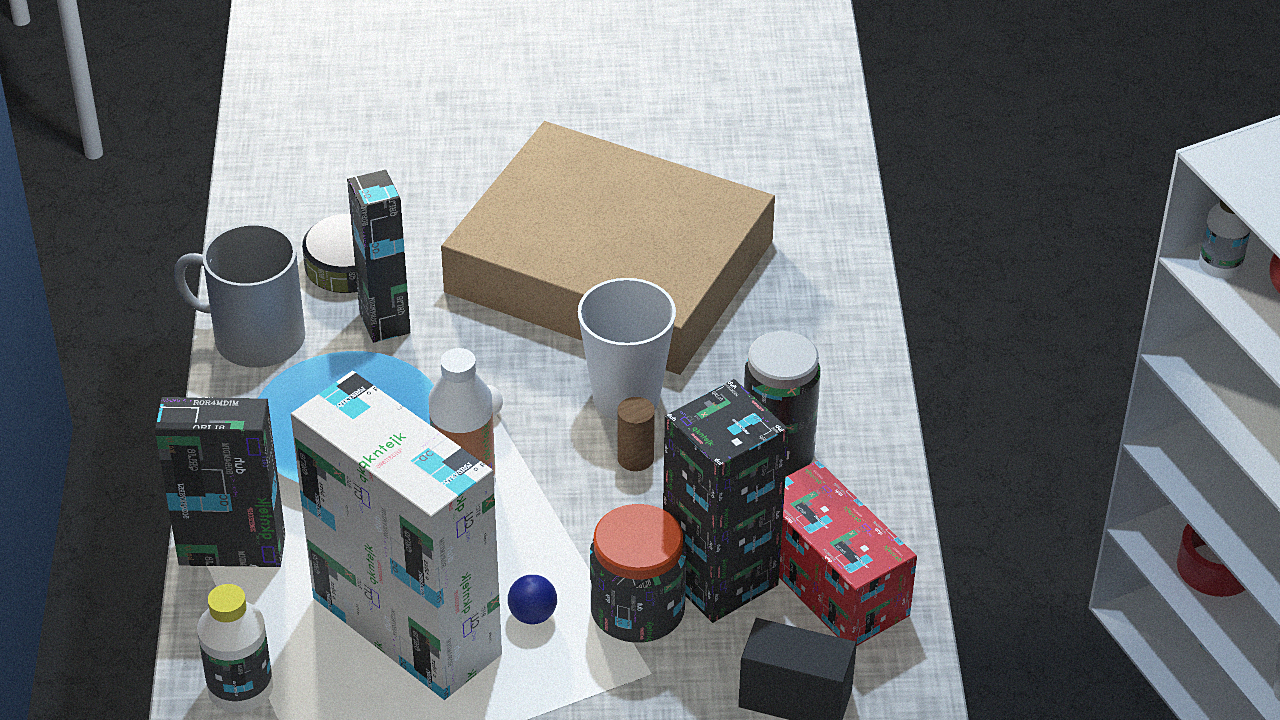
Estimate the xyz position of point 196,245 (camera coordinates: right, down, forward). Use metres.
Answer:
(-0.668, -0.172, 3.990)

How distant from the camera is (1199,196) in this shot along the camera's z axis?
9.872 feet

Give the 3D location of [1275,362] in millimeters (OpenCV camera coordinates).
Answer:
(702, 3, 2926)

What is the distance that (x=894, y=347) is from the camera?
2.523 m

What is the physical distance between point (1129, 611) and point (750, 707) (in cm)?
138.8

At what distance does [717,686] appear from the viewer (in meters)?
2.229

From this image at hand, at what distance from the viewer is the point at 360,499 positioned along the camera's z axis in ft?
6.977

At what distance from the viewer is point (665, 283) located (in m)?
2.494

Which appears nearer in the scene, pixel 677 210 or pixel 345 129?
pixel 677 210

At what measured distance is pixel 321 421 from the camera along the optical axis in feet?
6.978

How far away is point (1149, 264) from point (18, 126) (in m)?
1.774

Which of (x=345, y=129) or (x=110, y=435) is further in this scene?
(x=110, y=435)

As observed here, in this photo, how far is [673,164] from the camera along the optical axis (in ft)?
8.588

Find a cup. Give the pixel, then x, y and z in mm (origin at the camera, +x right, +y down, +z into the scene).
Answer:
[626, 340], at (-13, -18, 2467)

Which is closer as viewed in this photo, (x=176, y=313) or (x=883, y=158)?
(x=176, y=313)

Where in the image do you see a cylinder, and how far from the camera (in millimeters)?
(635,433), 2371 millimeters

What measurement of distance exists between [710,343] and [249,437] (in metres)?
0.513

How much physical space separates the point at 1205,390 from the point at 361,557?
129.8 centimetres

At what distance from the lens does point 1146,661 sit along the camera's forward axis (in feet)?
11.223
